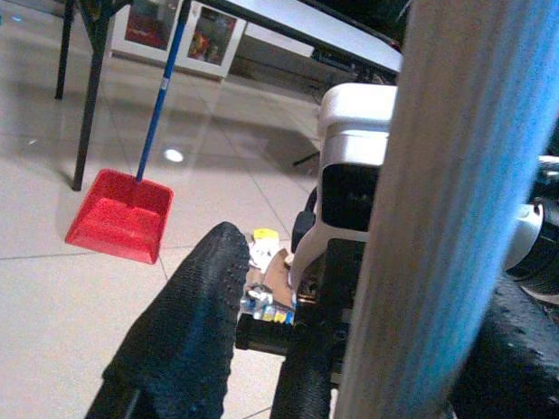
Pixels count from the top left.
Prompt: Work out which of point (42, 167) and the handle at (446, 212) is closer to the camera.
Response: handle at (446, 212)

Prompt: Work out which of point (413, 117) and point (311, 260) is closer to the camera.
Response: point (413, 117)

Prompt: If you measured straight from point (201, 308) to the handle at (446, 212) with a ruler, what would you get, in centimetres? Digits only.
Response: 4.7

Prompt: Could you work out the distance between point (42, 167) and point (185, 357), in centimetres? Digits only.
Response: 129.4

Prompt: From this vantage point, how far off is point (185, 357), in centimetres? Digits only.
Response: 6.2

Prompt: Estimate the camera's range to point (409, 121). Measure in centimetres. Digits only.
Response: 5.9

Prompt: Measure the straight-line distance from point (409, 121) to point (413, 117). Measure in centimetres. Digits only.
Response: 0.1

